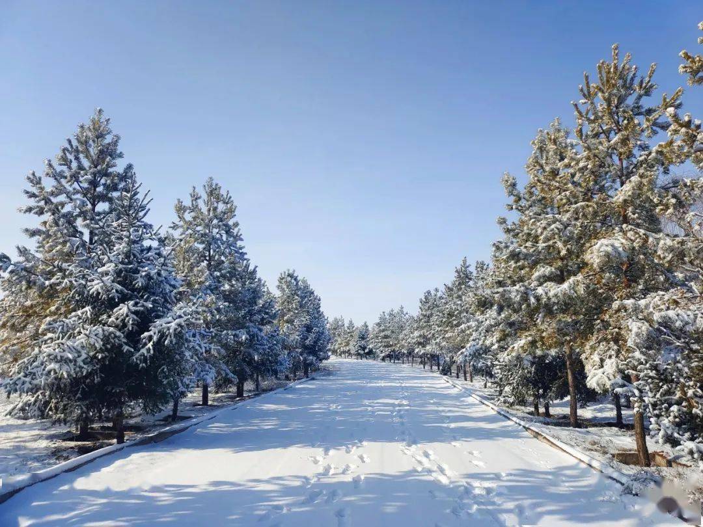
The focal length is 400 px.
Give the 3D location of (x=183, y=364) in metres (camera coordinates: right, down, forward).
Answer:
(-4.96, 2.97, 11.73)

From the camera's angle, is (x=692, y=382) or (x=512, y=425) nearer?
(x=692, y=382)

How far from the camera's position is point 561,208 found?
12.1m

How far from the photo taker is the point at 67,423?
12773 millimetres

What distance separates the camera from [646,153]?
970 centimetres

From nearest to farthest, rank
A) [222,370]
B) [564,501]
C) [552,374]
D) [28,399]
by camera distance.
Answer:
[564,501], [28,399], [552,374], [222,370]

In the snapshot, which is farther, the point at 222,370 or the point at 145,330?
the point at 222,370

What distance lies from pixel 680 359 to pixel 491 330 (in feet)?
38.4

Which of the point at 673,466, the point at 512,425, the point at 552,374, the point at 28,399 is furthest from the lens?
the point at 552,374

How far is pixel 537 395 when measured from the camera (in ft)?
54.1

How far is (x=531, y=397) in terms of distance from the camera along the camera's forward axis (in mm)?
16500

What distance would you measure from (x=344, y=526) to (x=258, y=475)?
2.88m

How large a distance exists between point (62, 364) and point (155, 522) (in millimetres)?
5587

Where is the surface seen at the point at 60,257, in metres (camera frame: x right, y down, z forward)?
(-10.62, -0.20, 14.51)

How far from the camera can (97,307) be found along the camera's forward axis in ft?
37.0

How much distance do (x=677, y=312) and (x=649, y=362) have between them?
4.56 feet

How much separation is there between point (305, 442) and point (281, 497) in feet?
14.3

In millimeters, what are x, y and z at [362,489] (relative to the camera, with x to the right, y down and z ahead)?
(207, 4106, 7223)

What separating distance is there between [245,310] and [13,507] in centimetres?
1702

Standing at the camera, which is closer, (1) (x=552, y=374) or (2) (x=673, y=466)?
(2) (x=673, y=466)

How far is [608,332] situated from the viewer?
9.62 metres

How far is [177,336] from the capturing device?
35.8 feet

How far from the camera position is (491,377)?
112 feet
